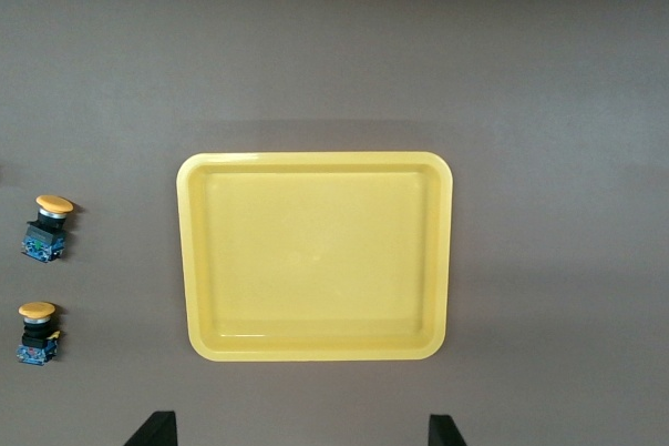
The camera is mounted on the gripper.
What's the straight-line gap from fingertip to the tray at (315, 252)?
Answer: 406 millimetres
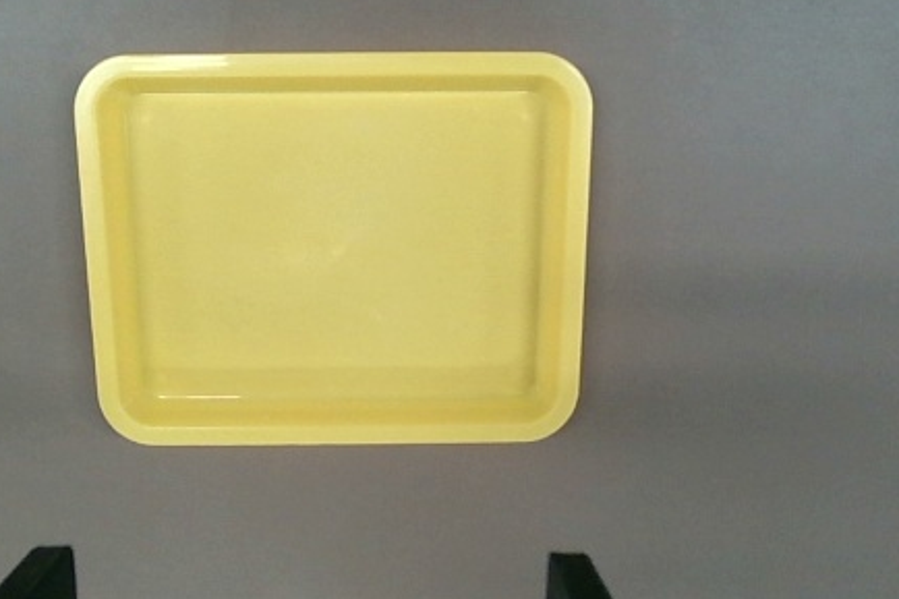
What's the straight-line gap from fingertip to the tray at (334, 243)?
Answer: 406 millimetres
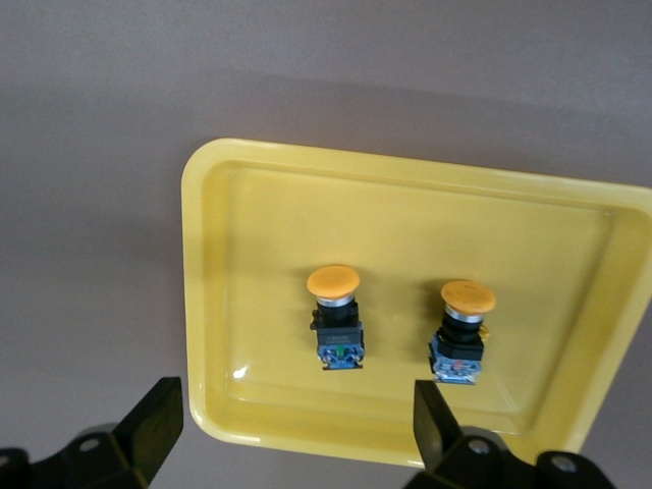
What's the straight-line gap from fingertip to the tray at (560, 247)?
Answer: 235 millimetres
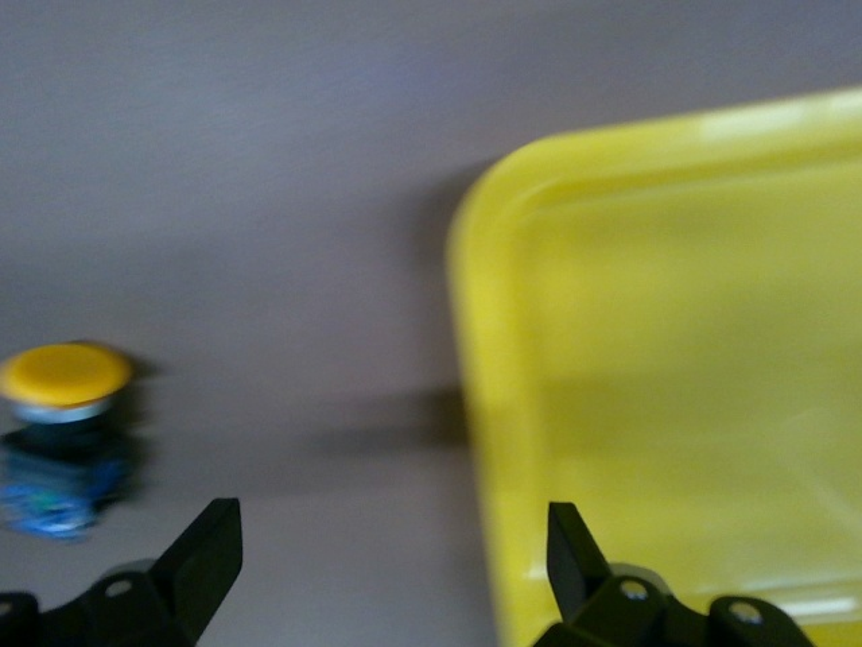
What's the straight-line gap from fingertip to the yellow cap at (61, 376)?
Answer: 140 millimetres
